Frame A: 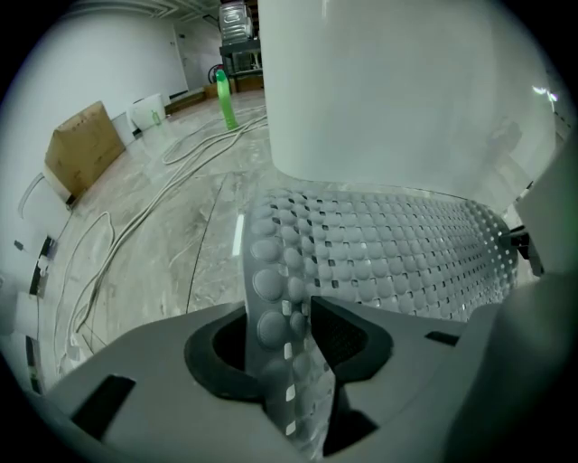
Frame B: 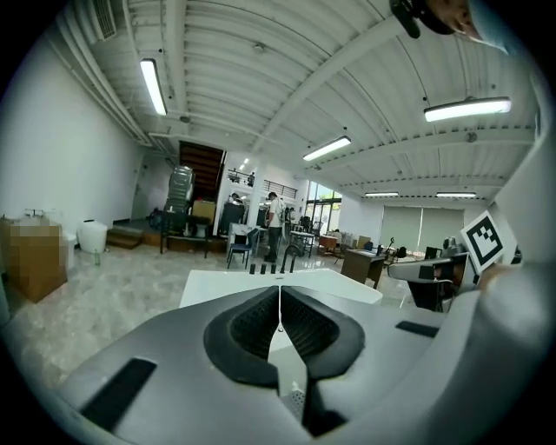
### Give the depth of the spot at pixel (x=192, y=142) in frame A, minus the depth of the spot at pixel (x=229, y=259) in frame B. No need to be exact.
-1945 millimeters.

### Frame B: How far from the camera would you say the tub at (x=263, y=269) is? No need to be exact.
Around 1092 millimeters.

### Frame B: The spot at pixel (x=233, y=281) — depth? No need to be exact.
Around 878 millimeters.

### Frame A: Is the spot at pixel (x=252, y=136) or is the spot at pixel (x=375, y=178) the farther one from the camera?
The spot at pixel (x=252, y=136).

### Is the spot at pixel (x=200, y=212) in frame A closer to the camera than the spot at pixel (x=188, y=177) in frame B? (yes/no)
Yes.

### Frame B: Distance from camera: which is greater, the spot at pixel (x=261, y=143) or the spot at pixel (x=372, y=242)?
The spot at pixel (x=372, y=242).

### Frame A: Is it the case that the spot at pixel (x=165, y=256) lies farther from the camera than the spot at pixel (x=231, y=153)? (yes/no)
No.

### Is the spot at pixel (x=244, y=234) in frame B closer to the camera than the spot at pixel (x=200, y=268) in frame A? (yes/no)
No.

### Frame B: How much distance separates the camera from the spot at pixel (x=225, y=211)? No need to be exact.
Around 3279 millimeters.

